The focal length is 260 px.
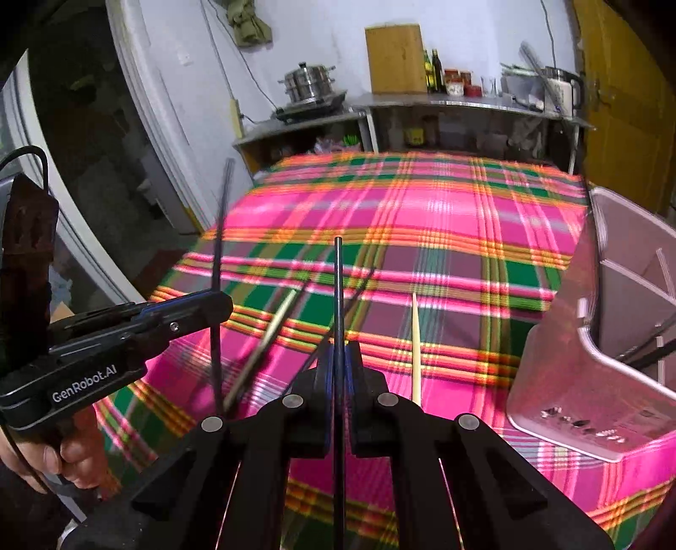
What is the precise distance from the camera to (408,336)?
0.211 m

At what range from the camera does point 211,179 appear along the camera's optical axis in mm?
1155

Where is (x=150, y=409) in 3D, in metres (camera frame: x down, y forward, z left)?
(0.138, 0.208, 0.204)

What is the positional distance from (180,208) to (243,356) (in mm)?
1802

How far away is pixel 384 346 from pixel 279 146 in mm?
1417

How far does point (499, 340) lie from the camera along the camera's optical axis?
0.605 ft

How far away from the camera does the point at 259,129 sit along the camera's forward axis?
4.010 feet

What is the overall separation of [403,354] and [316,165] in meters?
0.467

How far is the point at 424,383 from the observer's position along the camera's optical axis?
17.9 cm

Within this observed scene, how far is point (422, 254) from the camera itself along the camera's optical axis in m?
0.266

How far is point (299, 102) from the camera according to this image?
1045mm

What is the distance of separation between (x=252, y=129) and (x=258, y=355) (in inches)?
57.41

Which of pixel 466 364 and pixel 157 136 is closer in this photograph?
pixel 466 364

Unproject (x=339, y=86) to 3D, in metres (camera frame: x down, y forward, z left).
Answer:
(-1.176, 1.227, -0.025)

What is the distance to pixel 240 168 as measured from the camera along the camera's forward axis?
1.284 m

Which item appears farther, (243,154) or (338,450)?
(243,154)

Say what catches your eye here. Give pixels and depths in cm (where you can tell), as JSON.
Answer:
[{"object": "pink compartmented utensil holder", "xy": [591, 380]}, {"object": "wooden chopstick", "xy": [415, 337], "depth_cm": 20.6}]

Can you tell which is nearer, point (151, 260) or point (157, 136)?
point (157, 136)
